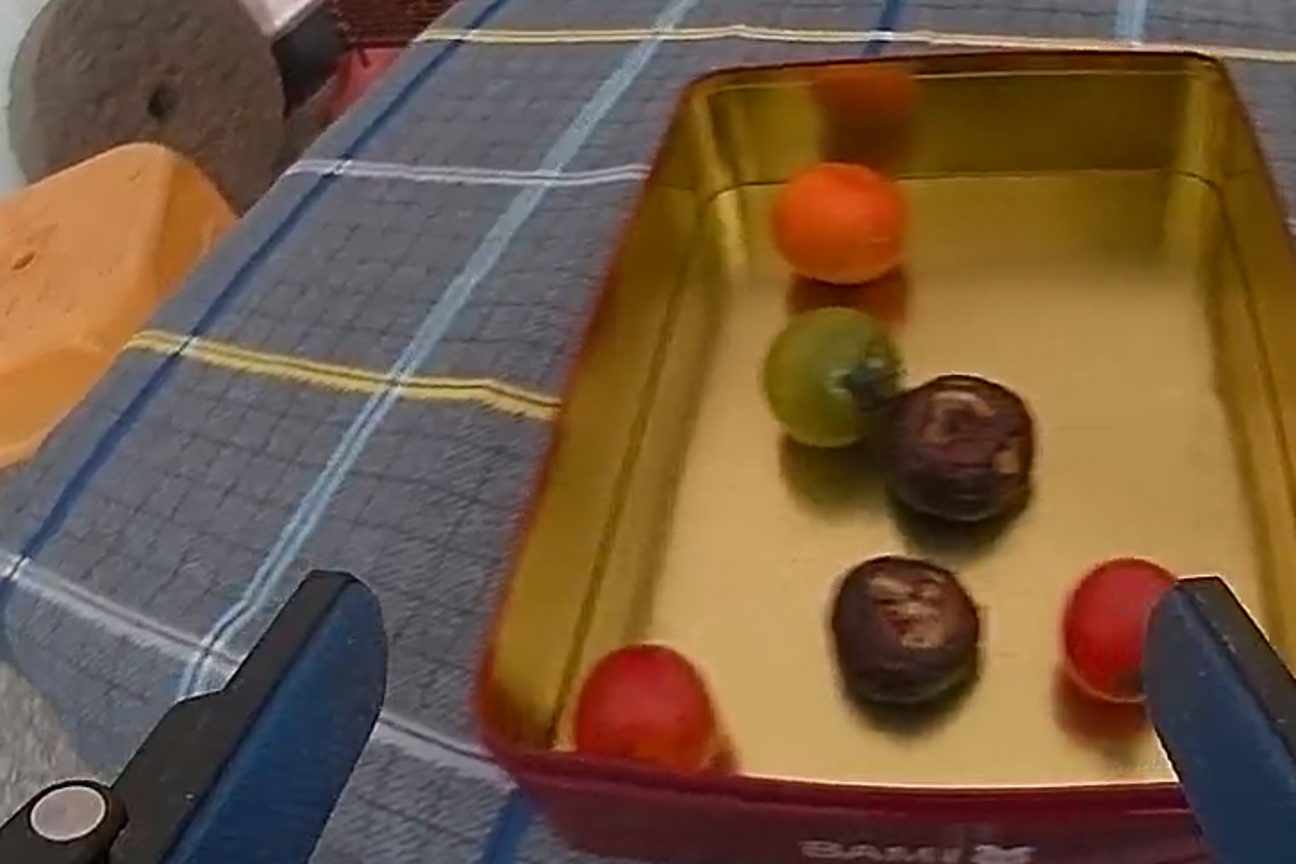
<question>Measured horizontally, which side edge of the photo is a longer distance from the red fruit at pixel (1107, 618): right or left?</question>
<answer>left</answer>
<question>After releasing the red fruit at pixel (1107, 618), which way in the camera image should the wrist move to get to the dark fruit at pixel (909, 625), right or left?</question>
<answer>left</answer>
